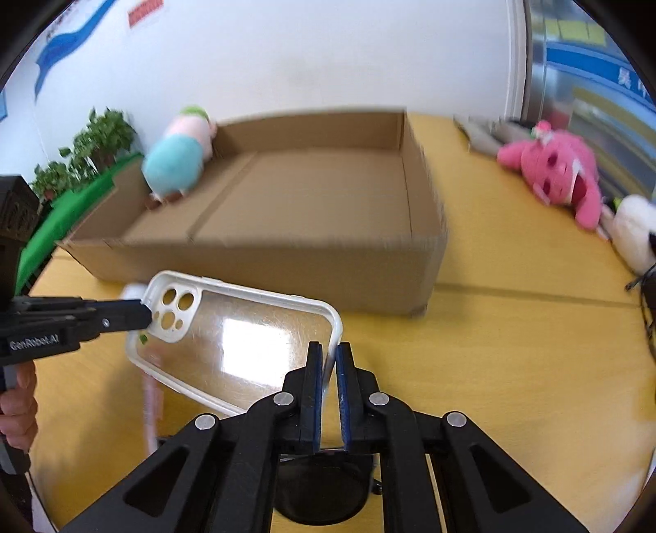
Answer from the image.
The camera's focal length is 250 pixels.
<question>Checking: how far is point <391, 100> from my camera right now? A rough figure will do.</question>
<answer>It's roughly 67 cm from the lens.</answer>
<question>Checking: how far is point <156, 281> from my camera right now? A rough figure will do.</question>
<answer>It's roughly 15 cm from the lens.</answer>
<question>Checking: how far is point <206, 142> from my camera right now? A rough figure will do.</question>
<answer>It's roughly 37 cm from the lens.</answer>
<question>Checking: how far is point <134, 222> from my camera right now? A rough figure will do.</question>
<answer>It's roughly 33 cm from the lens.</answer>
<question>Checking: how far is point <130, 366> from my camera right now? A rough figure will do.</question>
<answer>It's roughly 18 cm from the lens.</answer>
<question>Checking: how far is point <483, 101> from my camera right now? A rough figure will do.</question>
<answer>It's roughly 57 cm from the lens.</answer>
